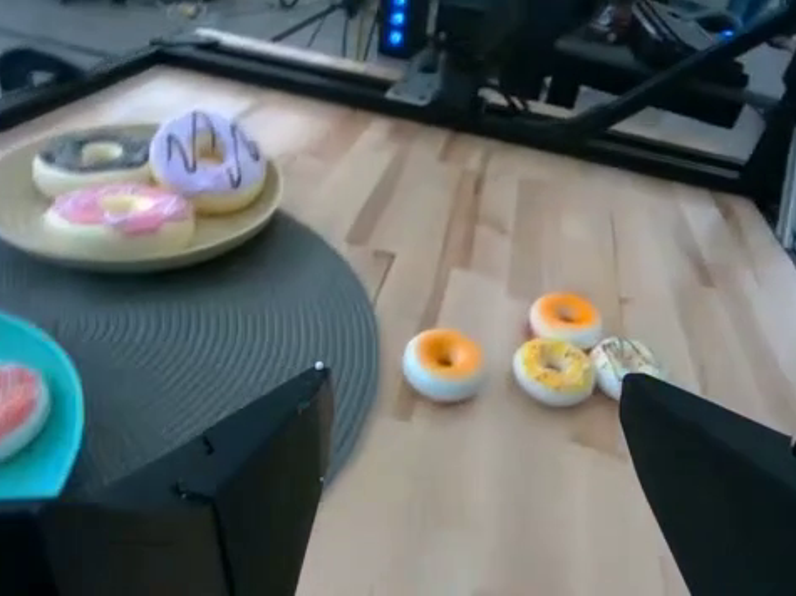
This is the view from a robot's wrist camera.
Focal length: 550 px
(1) Determine whether the tiny orange donut at pixel [567, 318] is wider than 3.3 centimetres.
Solution: Yes
(2) How far off is the tiny orange donut at pixel [567, 318] from the beige plate at pixel [7, 203] (cm)?
Solution: 38.4 centimetres
